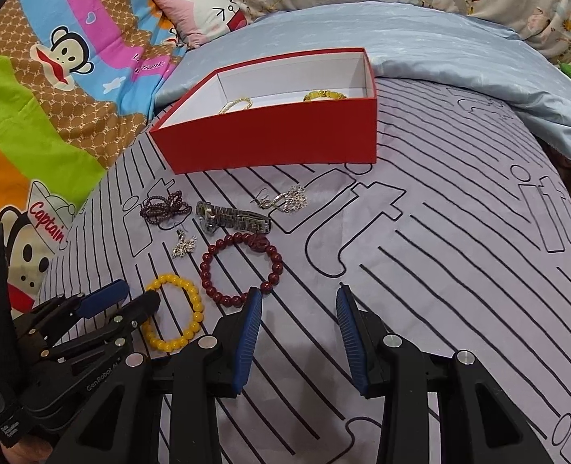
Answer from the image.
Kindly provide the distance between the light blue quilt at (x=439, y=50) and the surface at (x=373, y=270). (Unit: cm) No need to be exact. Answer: My estimate is 47 cm.
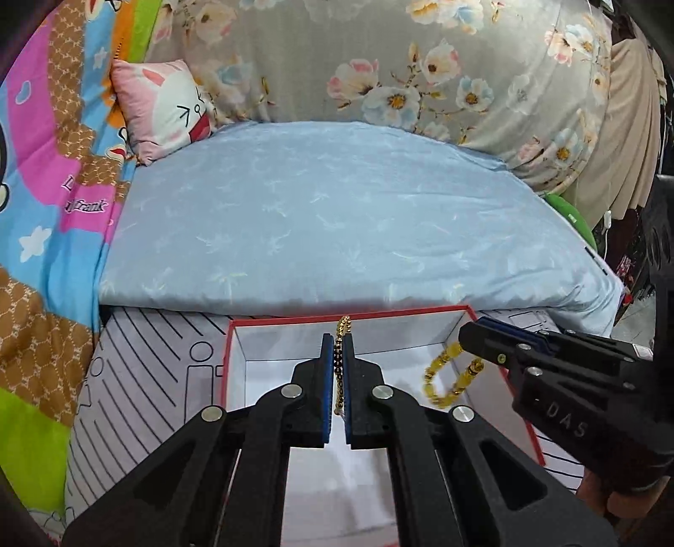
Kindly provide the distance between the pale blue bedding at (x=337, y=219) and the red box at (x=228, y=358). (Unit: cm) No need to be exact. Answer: My estimate is 27 cm.
